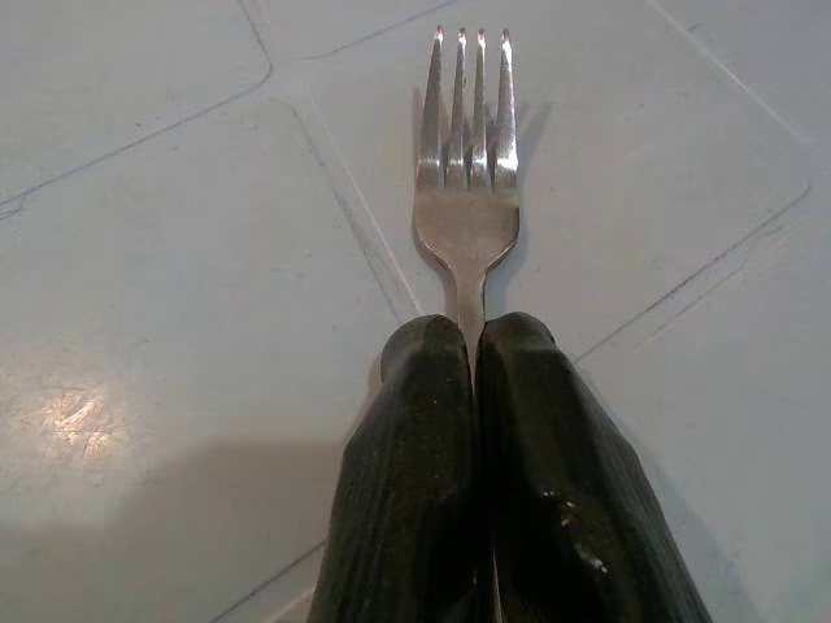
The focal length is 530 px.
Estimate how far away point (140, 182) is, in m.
0.120
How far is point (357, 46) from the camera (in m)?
0.136
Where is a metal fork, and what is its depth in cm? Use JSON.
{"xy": [465, 210], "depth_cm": 12.0}
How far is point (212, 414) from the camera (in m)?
0.099
